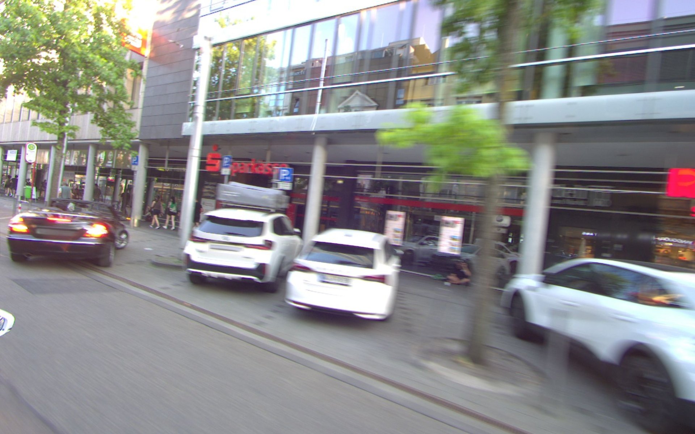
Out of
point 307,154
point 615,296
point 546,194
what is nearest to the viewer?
point 615,296

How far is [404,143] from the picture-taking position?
14.7 feet

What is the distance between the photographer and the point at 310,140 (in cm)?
1217

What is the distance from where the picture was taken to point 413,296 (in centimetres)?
875

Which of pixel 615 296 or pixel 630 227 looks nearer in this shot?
pixel 615 296

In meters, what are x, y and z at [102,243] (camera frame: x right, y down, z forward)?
(-4.96, 0.33, 7.19)

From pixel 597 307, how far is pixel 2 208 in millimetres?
25977

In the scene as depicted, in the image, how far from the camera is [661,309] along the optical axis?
371 centimetres

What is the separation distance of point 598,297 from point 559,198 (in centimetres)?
691

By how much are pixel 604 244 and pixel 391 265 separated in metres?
7.19

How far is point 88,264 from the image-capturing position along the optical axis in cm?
808

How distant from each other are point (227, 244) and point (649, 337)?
615 cm

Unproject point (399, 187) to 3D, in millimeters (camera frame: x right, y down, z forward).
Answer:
(2375, -1800, 16875)

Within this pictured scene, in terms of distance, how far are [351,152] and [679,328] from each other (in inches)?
405

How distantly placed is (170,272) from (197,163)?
2.74 m

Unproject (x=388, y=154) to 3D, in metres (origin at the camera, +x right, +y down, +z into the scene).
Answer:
(1.34, -2.34, 12.11)

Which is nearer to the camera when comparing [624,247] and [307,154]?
[624,247]

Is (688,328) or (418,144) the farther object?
(418,144)

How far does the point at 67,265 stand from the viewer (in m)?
7.71

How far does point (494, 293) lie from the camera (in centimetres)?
482

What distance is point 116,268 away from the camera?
8031 mm

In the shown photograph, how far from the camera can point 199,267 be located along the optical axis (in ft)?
21.8

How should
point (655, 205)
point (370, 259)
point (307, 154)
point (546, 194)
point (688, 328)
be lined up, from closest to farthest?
point (688, 328)
point (370, 259)
point (546, 194)
point (655, 205)
point (307, 154)
